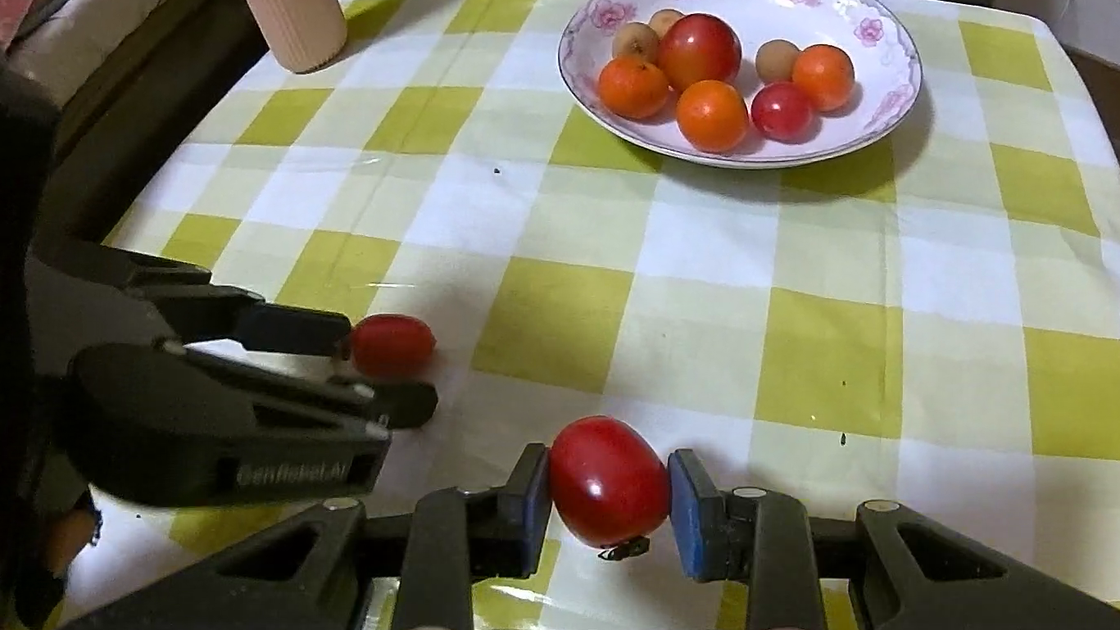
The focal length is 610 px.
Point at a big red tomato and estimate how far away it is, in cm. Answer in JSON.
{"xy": [699, 49], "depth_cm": 26.7}
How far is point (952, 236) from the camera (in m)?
0.243
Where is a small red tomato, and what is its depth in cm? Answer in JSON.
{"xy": [608, 478], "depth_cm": 13.2}
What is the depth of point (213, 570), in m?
0.063
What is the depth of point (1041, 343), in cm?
20.9
